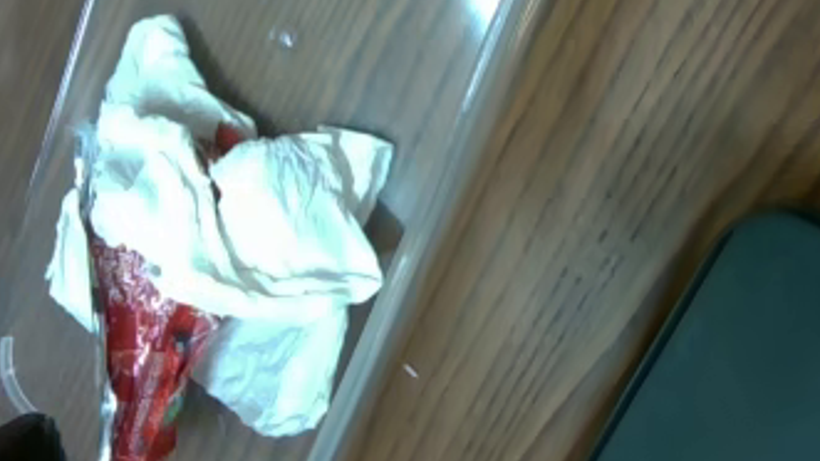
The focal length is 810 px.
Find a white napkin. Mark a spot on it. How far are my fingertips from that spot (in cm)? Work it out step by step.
Where the fingertips would meet: pixel (446, 460), depth ≈ 9.5 cm
White napkin: pixel (261, 256), depth ≈ 26.0 cm
Forward = object depth - fingertip depth = 26.0 - 9.5 = 16.5 cm
Right of the fingertips ≈ -6.0 cm
Down from the fingertips ≈ -0.5 cm
Total distance = √(forward² + right² + down²) = √(16.5² + (-6.0)² + (-0.5)²) = 17.6 cm
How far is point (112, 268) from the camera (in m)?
0.275
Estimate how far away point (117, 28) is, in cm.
30.6
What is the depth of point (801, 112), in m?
0.243
